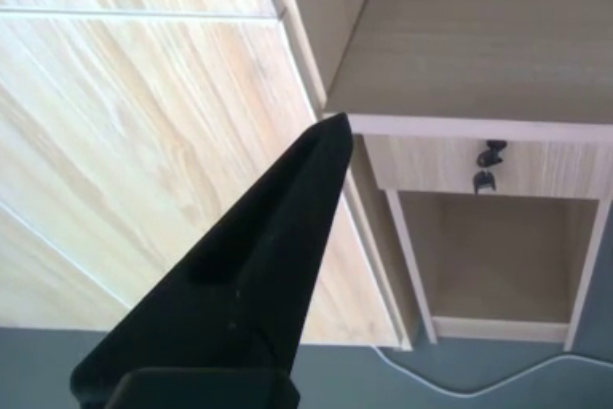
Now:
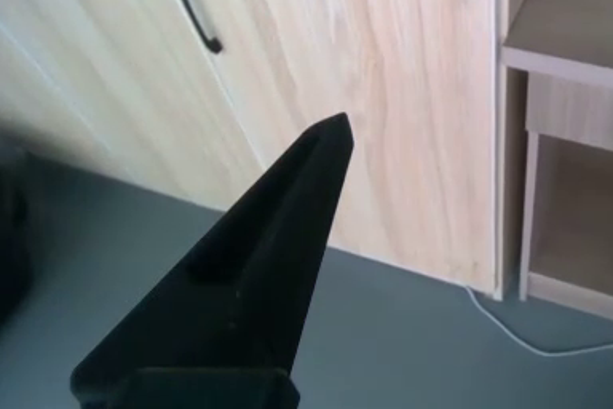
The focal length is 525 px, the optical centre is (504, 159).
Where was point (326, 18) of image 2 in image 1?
[106, 113]
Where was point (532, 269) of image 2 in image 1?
[434, 313]
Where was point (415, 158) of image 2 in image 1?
hidden
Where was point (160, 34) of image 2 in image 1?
out of view
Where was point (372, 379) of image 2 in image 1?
out of view
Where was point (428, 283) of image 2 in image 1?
[329, 350]
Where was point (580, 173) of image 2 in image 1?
[469, 197]
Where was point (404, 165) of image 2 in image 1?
hidden
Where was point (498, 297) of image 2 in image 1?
[407, 348]
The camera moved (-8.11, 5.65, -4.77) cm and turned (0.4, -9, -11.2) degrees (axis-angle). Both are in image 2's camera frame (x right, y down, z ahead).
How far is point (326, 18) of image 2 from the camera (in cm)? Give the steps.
Match in image 1: (106, 113)
Lens distortion: small
Without the rotation = (106, 113) rotated by (-0.4, 9, 11.2) degrees = (237, 59)
Disparity in x = 237 - 326 = -89 px
Pixels from centre = 237 - 504 = -267 px
Depth = (focal length * move right - pixels from centre * move ahead) / disparity = (525 * (-8.11) - (-267) * (-4.77)) / (-89) = (-4257.75 - 1273.59) / (-89) = -5531.34 / (-89) = 62.1 cm
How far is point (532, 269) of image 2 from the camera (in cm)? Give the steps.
Match in image 1: (434, 313)
Lens distortion: small
Without the rotation = (434, 313) rotated by (-0.4, 9, 11.2) degrees = (488, 307)
Disparity in x = 488 - 532 = -44 px
Pixels from centre = 488 - 504 = -16 px
Depth = (focal length * move right - pixels from centre * move ahead) / disparity = (525 * (-8.11) - (-16) * (-4.77)) / (-44) = (-4257.75 - 76.32) / (-44) = -4334.07 / (-44) = 98.5 cm
